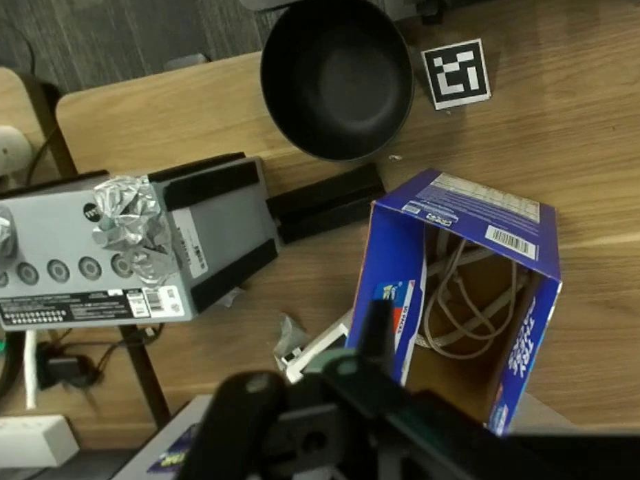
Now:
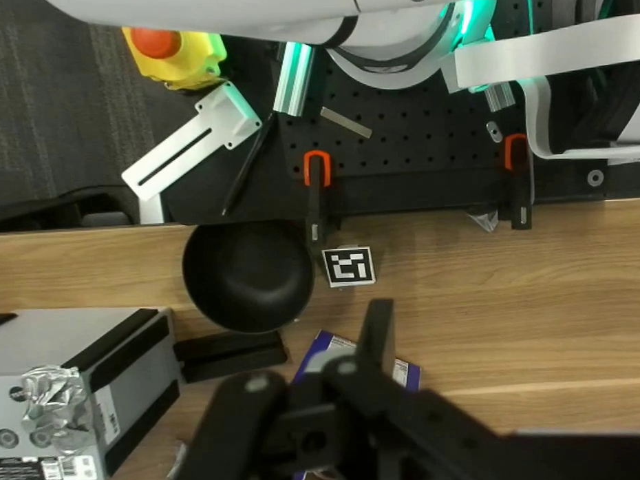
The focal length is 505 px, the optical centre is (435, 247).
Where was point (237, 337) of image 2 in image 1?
[330, 185]
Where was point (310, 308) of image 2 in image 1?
[413, 139]
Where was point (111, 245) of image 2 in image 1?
[191, 86]
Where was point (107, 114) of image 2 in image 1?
[203, 29]
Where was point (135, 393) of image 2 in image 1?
[224, 237]
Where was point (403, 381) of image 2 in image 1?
[535, 214]
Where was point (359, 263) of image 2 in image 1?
[469, 67]
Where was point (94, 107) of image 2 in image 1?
[191, 24]
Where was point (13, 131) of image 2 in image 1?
[124, 61]
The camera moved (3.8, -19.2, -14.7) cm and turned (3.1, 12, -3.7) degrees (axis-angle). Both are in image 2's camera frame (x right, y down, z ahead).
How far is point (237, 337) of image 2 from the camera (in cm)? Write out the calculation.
In image 1: (330, 185)
Lens distortion: small
With the camera's turn undone = (330, 185) rotated by (-3.1, -12, 3.7) degrees = (218, 199)
Shift in y = 199 − 337 = -138 px
Pixels from centre = 199 − 247 = -48 px
Depth = (focal length × move down − pixels from centre × move ahead) / shift = (505 × (-19.2) − (-48) × (-14.7)) / (-138) = (-9696 − 705.6) / (-138) = -10401.6 / (-138) = 75.4 cm
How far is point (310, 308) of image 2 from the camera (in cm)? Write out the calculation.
In image 1: (413, 139)
Lens distortion: small
With the camera's turn undone = (413, 139) rotated by (-3.1, -12, 3.7) degrees = (312, 160)
Shift in y = 160 − 308 = -148 px
Pixels from centre = 160 − 247 = -87 px
Depth = (focal length × move down − pixels from centre × move ahead) / shift = (505 × (-19.2) − (-87) × (-14.7)) / (-148) = (-9696 − 1278.9) / (-148) = -10974.9 / (-148) = 74.2 cm
